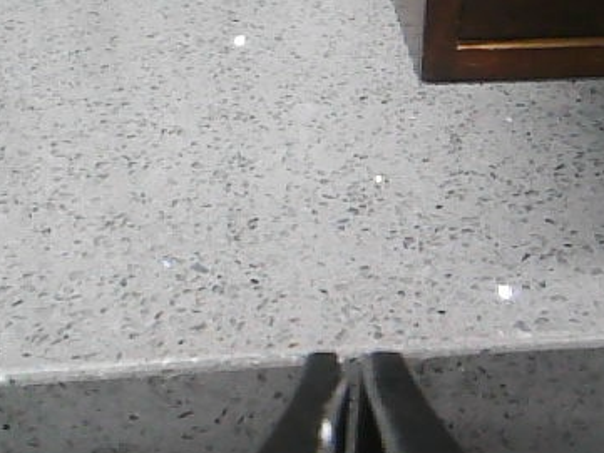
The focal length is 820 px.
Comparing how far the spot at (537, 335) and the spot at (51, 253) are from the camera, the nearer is the spot at (537, 335).
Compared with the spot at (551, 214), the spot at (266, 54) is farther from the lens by 8.4 cm.
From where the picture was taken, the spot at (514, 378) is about 19.6 cm away.
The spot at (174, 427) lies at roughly 20.0 cm from the camera.
